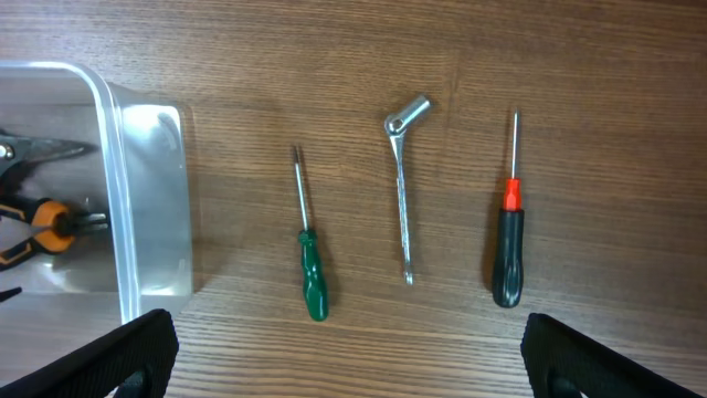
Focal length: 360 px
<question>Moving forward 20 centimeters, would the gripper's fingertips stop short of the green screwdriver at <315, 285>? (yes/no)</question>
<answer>no</answer>
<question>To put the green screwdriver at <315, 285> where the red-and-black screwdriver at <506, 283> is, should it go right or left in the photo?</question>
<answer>right</answer>
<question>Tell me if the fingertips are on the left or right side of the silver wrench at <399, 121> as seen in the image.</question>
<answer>left</answer>
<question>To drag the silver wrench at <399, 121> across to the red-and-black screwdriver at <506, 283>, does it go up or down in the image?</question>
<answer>down</answer>
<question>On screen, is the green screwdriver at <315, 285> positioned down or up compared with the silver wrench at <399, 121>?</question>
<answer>down</answer>
